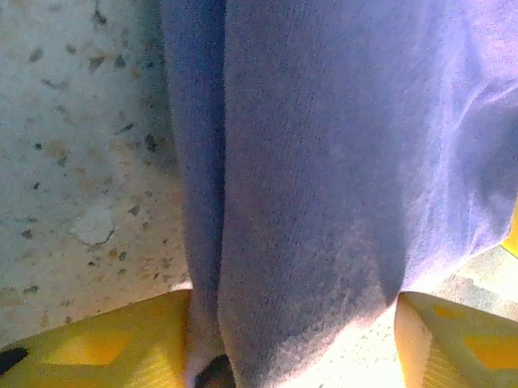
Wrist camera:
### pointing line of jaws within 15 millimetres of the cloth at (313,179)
nope

